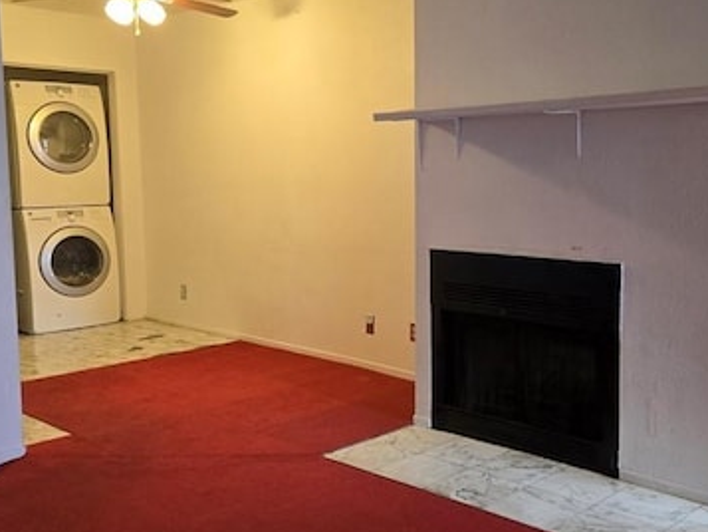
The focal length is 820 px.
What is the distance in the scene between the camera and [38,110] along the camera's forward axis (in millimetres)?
6360

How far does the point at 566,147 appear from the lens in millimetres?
3252

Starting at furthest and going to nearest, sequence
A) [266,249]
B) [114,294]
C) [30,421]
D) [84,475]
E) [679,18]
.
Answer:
[114,294] → [266,249] → [30,421] → [84,475] → [679,18]

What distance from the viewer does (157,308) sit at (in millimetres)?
6864

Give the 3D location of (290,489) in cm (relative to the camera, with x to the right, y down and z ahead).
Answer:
(-24, 88, 330)

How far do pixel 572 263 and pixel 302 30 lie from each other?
2.73 meters

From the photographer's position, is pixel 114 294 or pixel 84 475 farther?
pixel 114 294

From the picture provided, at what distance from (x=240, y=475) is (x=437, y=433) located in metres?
0.95

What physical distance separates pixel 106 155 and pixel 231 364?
2.39 metres

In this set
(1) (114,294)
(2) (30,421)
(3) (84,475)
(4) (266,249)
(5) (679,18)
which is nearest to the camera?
(5) (679,18)

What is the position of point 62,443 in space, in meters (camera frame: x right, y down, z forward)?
(-1.32, 0.81, 3.95)

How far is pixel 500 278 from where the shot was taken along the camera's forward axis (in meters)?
3.54

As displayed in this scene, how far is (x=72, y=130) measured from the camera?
259 inches

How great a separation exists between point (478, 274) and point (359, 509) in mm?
1146

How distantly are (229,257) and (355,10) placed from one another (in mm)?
2110

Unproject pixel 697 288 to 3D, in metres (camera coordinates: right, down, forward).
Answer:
(1.26, 0.09, 2.90)

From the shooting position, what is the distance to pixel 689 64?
2846mm

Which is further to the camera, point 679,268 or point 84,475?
point 84,475

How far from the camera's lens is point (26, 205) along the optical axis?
21.0ft

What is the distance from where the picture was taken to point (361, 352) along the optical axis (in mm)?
5165

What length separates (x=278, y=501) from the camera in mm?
3188

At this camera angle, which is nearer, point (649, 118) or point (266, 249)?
point (649, 118)

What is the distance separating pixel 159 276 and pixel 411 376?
9.07 ft
